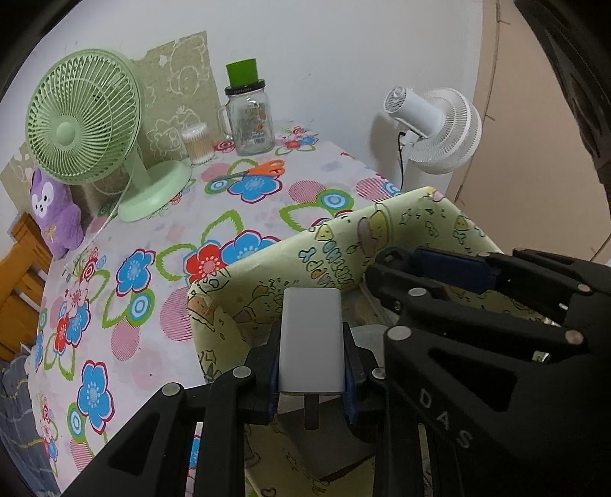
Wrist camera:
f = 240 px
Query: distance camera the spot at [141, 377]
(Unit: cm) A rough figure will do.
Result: 18 cm
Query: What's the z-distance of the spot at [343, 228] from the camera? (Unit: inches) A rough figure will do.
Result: 6 in
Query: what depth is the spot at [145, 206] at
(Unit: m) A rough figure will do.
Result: 0.32 m
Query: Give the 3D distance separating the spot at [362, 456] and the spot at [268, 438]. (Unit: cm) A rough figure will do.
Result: 9 cm
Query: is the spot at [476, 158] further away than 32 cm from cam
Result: Yes
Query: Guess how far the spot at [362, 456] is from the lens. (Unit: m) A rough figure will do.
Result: 0.13 m
